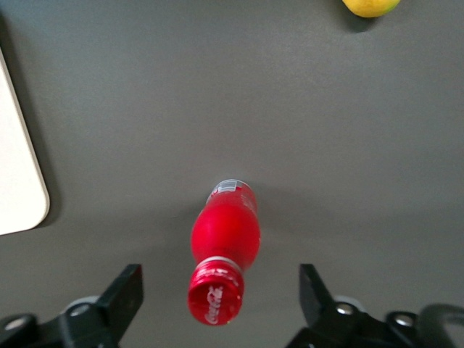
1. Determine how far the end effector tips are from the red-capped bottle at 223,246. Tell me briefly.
From the fingertips, the distance to the red-capped bottle at 223,246 comes to 1.3cm.
